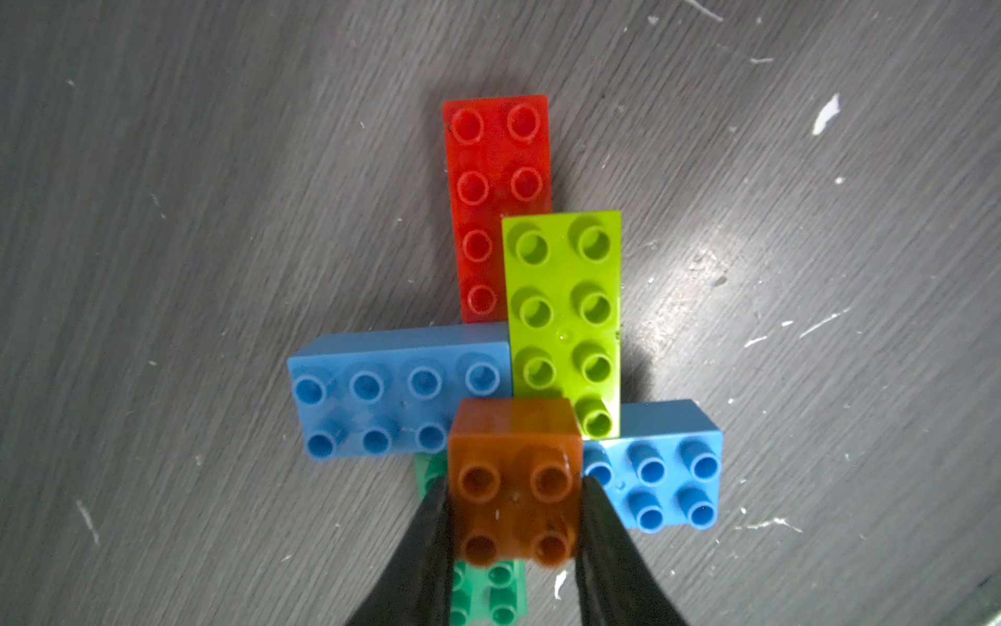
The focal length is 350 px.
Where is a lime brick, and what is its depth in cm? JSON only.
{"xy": [561, 249], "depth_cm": 8.4}
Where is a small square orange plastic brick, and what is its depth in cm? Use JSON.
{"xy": [516, 444], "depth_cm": 7.6}
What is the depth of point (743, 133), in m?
0.123
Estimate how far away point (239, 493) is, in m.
0.150
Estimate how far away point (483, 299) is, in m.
0.103
